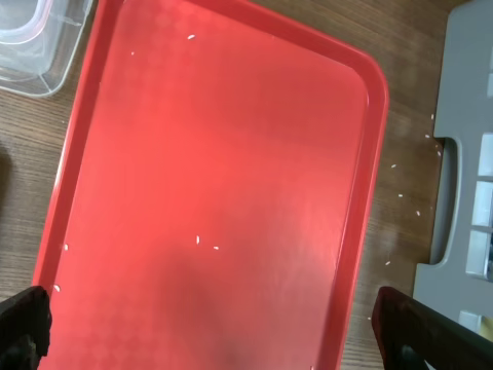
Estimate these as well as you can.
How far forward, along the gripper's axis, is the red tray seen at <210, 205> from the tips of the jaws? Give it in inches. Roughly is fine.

~8 inches.

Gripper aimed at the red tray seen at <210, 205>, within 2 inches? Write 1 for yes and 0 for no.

0

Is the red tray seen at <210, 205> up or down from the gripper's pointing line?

Down.

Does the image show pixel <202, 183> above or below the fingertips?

Above.

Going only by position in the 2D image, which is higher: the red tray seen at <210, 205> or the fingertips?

The red tray seen at <210, 205>.

